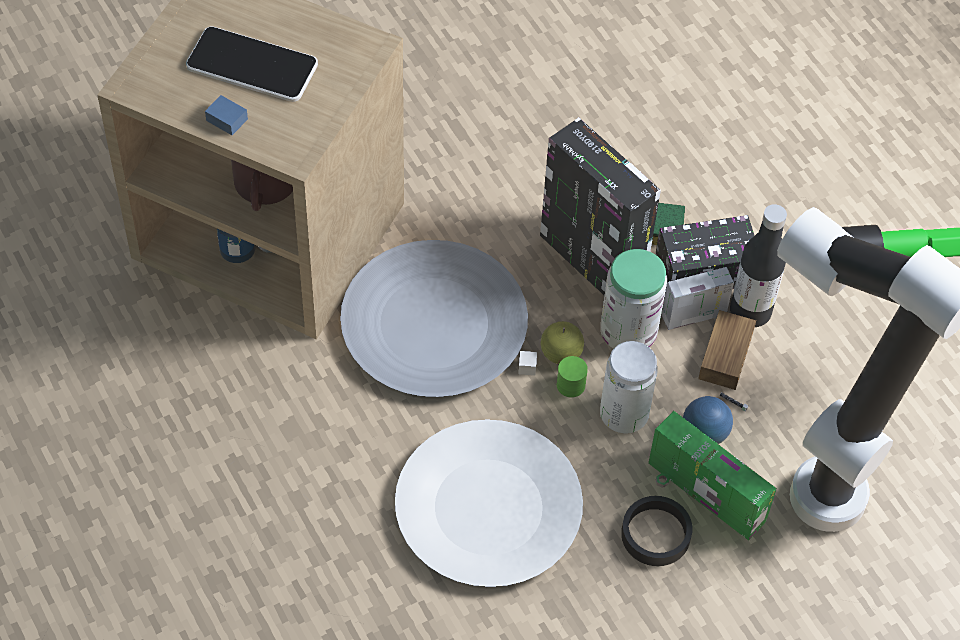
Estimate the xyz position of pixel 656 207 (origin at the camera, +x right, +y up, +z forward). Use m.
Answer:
(0.237, 0.151, 2.706)

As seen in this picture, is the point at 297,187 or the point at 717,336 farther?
the point at 717,336

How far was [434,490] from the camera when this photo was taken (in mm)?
2673

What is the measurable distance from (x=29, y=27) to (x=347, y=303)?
0.723 metres

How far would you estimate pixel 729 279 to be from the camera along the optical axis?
2.777 m

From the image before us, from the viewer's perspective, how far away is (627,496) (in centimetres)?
268.2

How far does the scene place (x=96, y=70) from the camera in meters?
3.057

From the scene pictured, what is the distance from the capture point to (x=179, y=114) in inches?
100.46

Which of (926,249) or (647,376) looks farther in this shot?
(647,376)

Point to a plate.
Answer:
(434, 318)

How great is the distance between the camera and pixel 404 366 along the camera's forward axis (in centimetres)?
277.5

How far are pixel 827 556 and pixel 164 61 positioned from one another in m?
1.078

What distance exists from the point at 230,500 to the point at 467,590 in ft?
1.111

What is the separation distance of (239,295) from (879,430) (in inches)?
35.68

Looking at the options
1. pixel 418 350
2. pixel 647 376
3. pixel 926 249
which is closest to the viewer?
pixel 926 249

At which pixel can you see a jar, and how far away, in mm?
[633,298], 2690 mm

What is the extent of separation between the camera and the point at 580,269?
2868mm

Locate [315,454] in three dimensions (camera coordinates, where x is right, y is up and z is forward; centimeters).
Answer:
(-22.1, -18.1, 270.4)

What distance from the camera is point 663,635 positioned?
2573 millimetres
